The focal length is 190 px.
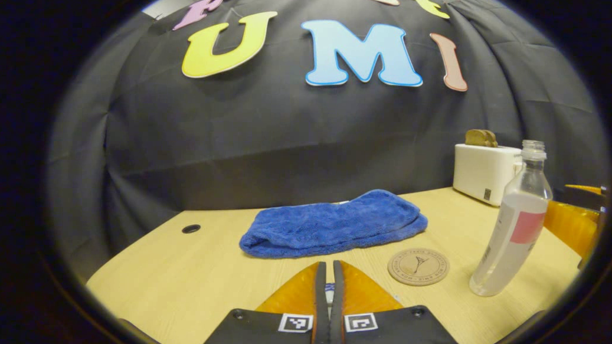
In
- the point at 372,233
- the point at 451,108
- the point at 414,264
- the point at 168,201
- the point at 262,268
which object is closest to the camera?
the point at 414,264

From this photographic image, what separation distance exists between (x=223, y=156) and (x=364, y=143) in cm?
43.5

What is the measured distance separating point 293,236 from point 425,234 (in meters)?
0.26

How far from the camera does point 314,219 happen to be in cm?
38.2

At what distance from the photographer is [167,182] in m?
0.56

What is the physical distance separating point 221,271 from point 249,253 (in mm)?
71

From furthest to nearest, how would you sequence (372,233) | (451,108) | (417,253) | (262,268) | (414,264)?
(451,108) > (372,233) > (262,268) > (417,253) > (414,264)

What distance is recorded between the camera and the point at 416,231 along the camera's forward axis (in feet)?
1.02

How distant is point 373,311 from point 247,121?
57.2 cm

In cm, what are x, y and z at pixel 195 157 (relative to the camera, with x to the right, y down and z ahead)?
(-36.7, -5.5, 54.4)

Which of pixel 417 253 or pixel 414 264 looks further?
pixel 417 253

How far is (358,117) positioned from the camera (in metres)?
0.53

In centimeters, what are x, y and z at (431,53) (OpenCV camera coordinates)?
(44.9, -52.0, 45.6)

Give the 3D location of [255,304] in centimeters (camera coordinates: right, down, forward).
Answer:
(-7.8, 20.5, 19.4)

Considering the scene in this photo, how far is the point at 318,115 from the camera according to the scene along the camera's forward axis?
20.84 inches

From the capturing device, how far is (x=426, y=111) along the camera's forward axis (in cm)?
50.3

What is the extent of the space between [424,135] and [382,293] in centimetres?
59.7

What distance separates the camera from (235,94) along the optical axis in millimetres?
515

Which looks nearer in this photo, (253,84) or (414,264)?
(414,264)

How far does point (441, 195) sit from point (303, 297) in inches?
23.22

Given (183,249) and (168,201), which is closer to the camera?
(183,249)

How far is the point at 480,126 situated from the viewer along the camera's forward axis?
0.49 metres

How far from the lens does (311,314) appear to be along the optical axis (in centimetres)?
6.6
